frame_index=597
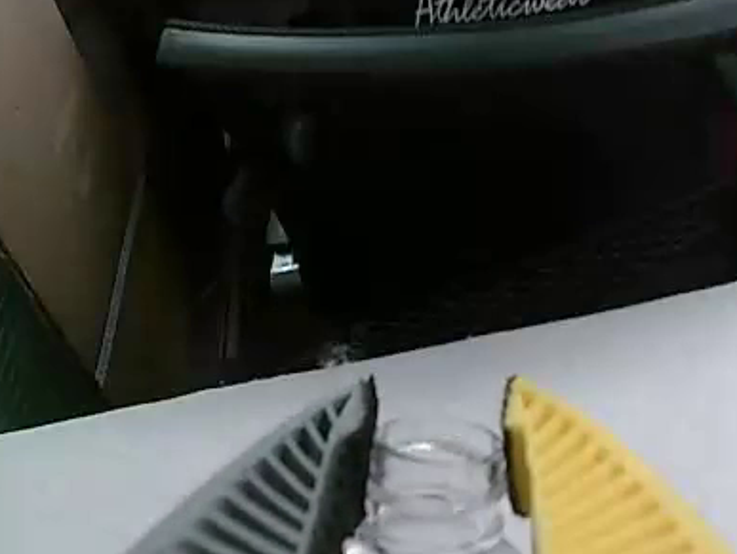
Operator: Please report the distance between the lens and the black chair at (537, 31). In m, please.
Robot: 0.436 metres
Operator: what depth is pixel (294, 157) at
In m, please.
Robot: 0.591 metres
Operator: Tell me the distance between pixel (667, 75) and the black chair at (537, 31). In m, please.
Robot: 0.139 metres
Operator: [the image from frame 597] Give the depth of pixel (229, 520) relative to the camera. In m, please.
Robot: 0.097 metres
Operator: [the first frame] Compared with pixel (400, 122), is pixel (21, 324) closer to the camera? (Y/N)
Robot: N
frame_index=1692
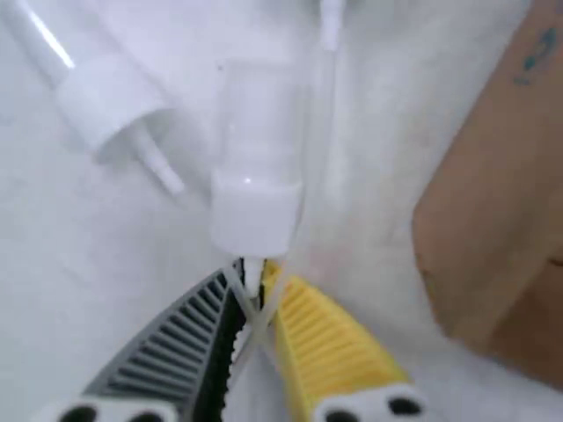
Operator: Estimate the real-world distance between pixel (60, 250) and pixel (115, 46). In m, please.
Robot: 0.071 metres
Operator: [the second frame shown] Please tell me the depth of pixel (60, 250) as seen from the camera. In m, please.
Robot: 0.136 metres
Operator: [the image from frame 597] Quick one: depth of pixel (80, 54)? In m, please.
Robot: 1.361 metres
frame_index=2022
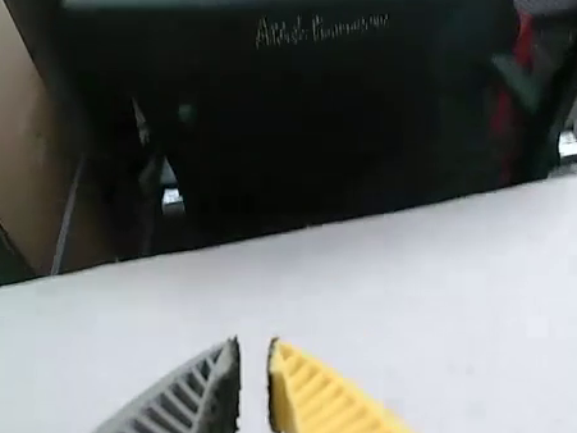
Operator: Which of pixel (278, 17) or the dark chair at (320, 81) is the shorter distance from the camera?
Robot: pixel (278, 17)
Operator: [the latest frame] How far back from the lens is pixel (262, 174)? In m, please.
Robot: 0.589 metres
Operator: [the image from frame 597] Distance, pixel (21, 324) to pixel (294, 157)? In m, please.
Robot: 0.657 metres
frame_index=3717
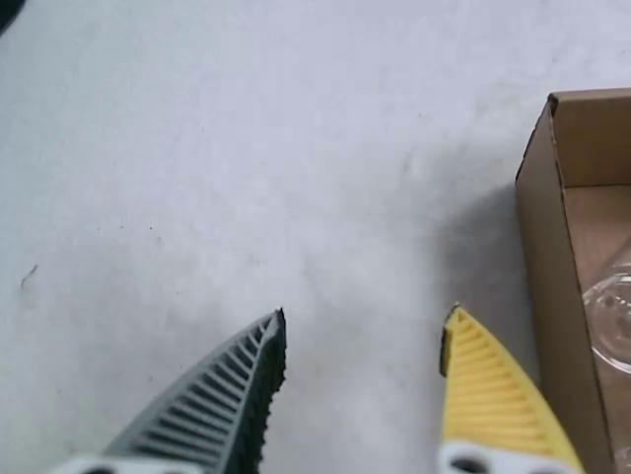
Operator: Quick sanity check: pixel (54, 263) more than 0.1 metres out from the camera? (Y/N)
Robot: Y
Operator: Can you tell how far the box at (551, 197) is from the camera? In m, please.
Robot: 0.148 metres
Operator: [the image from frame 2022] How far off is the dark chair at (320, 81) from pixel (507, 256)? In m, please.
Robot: 0.204 metres
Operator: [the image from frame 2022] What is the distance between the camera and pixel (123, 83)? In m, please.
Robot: 0.496 metres
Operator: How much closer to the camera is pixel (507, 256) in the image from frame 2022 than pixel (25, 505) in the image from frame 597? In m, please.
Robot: 0.107 metres
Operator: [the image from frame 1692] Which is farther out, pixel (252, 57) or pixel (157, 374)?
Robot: pixel (252, 57)
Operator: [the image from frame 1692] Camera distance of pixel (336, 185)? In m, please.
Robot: 0.110 metres
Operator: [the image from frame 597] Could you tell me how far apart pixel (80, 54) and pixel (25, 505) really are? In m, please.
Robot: 0.994 metres
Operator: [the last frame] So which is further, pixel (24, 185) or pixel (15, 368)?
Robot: pixel (24, 185)
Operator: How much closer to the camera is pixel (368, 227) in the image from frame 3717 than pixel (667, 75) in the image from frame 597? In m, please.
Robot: 0.327 metres
